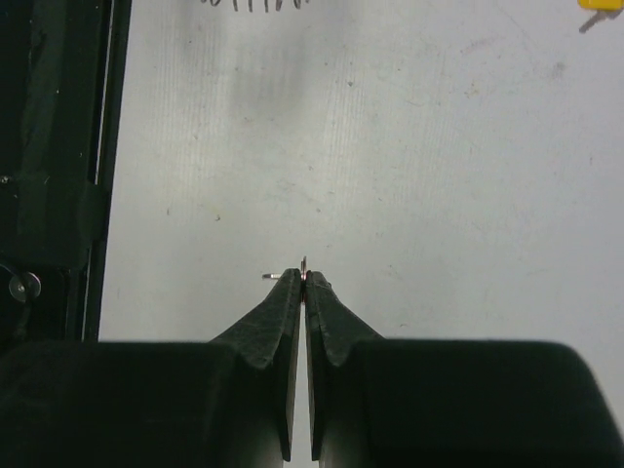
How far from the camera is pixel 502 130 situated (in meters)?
0.401

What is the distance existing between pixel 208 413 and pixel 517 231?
0.442 metres

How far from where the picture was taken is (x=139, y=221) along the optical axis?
1.263 ft

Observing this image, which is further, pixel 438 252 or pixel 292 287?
pixel 438 252

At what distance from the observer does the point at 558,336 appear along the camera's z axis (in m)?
0.421

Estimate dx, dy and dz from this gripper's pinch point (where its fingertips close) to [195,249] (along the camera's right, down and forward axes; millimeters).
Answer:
(-113, -2, 241)

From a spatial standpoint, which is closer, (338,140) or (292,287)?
(292,287)

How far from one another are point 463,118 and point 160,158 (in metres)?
0.313

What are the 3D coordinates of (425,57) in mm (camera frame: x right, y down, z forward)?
(119, -180, 391)

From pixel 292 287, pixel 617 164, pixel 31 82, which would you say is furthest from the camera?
pixel 617 164

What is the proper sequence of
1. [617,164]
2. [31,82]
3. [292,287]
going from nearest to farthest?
[292,287], [31,82], [617,164]

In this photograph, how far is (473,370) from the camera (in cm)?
3.2

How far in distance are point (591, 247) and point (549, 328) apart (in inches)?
3.93

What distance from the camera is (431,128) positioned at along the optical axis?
1.301 feet

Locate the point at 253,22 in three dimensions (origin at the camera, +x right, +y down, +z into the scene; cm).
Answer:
(-5.6, -20.8, 37.8)

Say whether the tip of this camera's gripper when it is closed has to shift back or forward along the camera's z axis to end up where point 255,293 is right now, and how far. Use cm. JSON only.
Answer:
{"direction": "forward", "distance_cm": 24.7}

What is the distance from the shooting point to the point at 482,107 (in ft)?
1.307

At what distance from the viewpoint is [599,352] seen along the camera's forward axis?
0.425 m

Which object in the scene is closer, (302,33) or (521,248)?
(302,33)

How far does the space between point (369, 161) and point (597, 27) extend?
0.280m

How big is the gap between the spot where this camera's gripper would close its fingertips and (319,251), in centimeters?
24.9

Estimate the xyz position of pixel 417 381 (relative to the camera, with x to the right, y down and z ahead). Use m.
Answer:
(0.009, 0.012, 0.031)

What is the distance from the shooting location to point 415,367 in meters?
0.032

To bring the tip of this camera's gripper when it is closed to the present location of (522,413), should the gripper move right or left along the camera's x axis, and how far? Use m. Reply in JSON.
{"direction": "right", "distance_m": 0.020}

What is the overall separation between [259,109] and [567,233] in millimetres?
355

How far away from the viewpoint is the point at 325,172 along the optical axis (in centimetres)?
39.3

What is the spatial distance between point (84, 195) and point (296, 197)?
21.2 centimetres
